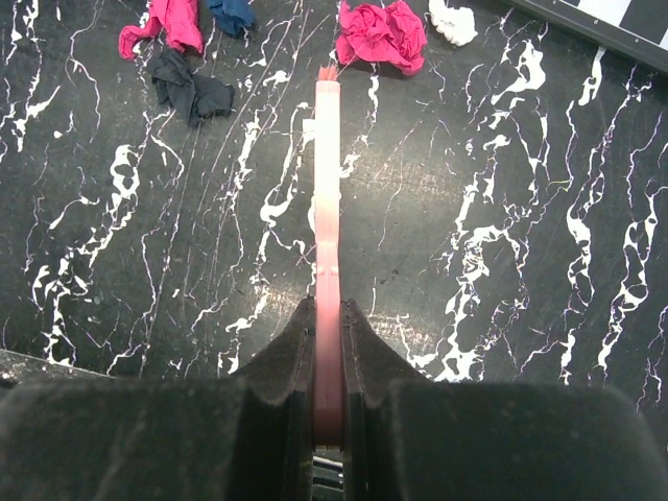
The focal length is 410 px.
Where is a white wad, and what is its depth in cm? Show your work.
Pixel: (451, 19)
Endpoints: (433, 25), (473, 17)
Size in pixels = √((473 − 433)² + (25 − 17)²) = 41 px
Actual size ≈ 3.1 cm
Distance from the camera = focal length × actual size / size in pixels = 410 × 3.1 / 41 = 31.0 cm
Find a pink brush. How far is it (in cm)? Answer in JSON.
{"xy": [327, 188], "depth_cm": 13.7}
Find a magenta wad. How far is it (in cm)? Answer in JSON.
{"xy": [381, 32], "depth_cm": 30.1}
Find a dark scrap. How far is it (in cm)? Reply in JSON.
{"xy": [193, 90], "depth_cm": 33.3}
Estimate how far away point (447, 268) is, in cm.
35.3
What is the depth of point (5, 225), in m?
0.346
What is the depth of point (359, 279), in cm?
35.3
